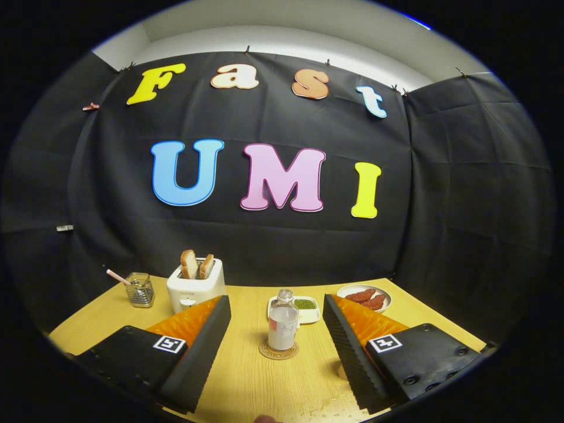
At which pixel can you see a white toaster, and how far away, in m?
[195,286], 0.357 m

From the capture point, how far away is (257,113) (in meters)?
0.732

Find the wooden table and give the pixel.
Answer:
(252, 382)

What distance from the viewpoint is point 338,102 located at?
832 mm

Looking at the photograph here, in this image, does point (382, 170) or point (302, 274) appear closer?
point (302, 274)

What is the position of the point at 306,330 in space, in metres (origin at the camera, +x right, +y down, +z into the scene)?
(0.067, 0.358, 0.413)

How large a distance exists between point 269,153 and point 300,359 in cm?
79.0

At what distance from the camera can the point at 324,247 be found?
2.706 ft

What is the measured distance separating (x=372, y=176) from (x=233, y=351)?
0.978 metres

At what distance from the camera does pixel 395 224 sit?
0.938 metres

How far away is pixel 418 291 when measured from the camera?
0.824 m

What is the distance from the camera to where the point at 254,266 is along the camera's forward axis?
0.751 metres

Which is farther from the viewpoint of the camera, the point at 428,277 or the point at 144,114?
the point at 428,277

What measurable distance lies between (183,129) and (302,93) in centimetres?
59.6

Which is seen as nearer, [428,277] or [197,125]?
[197,125]

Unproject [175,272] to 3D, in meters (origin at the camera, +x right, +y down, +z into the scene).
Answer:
(-0.273, 0.178, 0.417)

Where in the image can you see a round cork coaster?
(279, 350)

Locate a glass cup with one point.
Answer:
(140,288)

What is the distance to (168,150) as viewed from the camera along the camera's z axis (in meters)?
0.647

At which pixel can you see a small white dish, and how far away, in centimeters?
(305,314), 47.8 centimeters

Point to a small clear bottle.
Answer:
[282, 321]

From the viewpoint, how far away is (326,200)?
0.818 metres

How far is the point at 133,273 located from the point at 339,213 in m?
0.908
